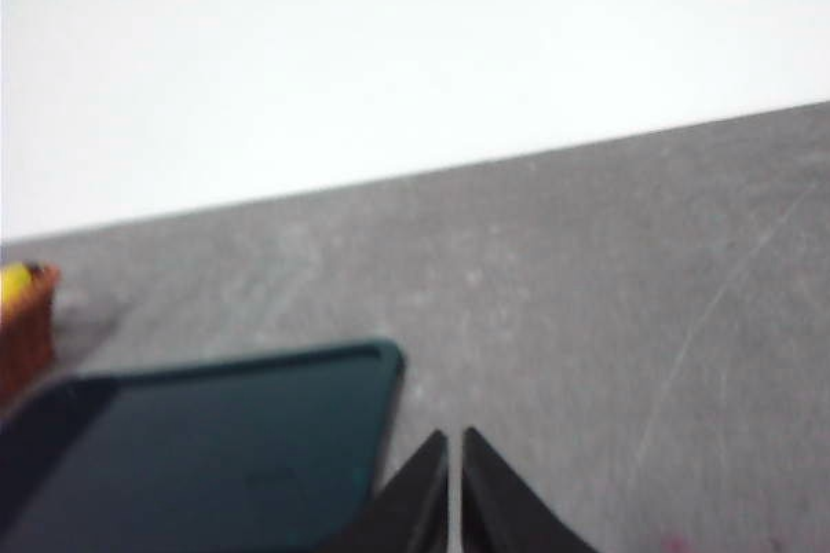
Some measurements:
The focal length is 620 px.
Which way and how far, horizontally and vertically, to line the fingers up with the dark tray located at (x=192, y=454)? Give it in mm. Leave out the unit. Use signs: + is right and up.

[-148, -138]

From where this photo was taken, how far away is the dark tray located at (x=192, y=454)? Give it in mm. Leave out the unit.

355

